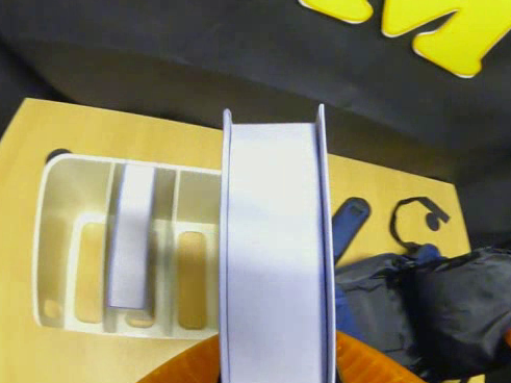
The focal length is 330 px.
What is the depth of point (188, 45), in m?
0.432
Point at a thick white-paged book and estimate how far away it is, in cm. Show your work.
Location: (278, 277)
Edge pixels: (219, 304), (333, 302)
Span in the image = √((333 - 219)² + (304 - 302)²) = 114 px
True span ≈ 3.7 cm
Distance from the camera = focal length · true span / span in the image = 330 · 3.7 / 114 = 10.7 cm
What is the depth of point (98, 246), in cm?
46.3
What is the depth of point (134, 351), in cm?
41.4
